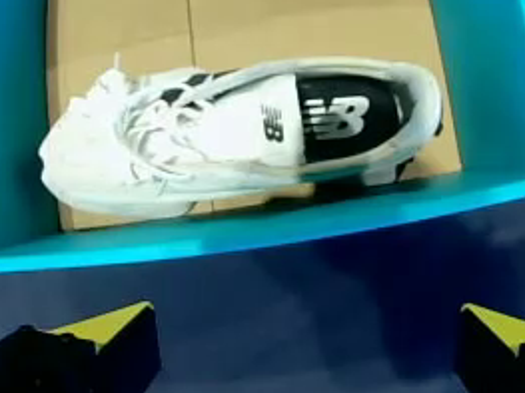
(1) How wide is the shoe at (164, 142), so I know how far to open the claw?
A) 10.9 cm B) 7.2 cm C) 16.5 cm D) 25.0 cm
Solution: B
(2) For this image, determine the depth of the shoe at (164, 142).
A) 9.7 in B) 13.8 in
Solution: A
